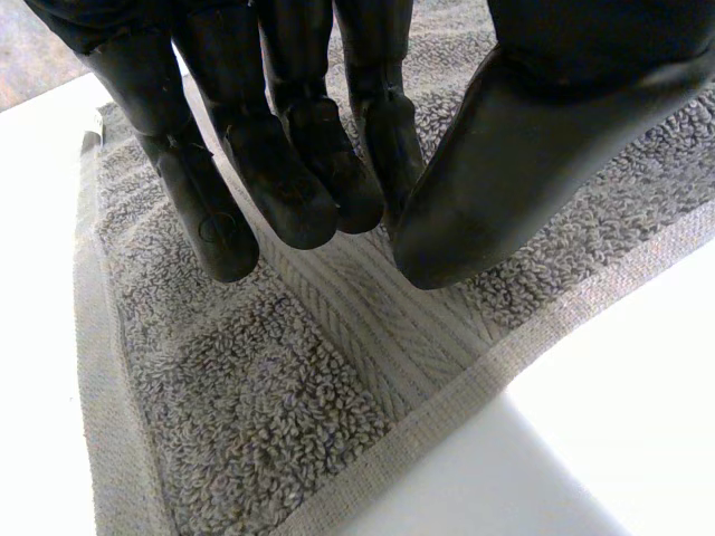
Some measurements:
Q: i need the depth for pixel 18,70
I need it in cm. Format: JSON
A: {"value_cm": 57.4}
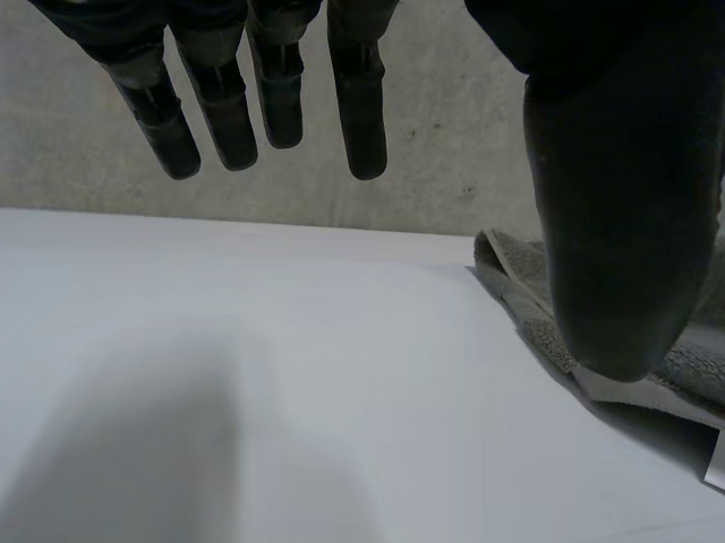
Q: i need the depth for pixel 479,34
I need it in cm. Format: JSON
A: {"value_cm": 63.5}
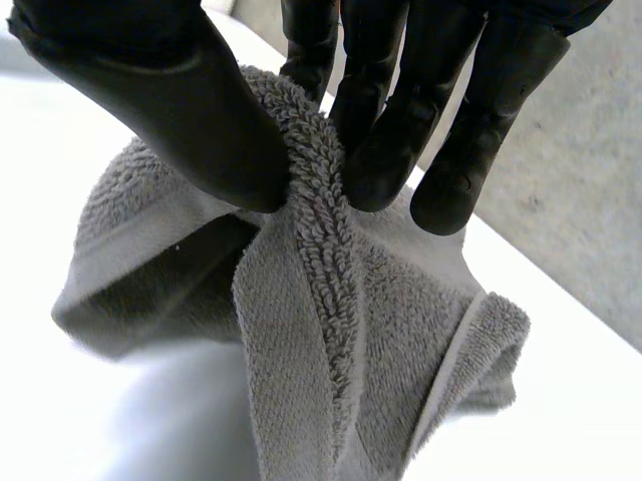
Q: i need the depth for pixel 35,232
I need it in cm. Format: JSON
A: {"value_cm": 28.8}
